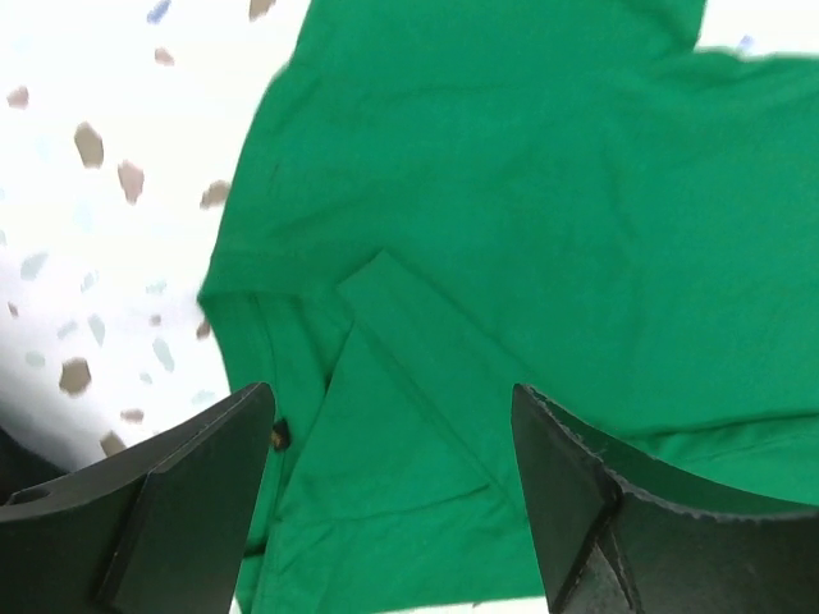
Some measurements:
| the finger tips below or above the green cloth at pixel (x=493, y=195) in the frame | below |
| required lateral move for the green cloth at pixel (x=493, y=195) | right |
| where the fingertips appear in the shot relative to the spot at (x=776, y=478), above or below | above |
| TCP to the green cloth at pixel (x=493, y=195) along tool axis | 136 mm |
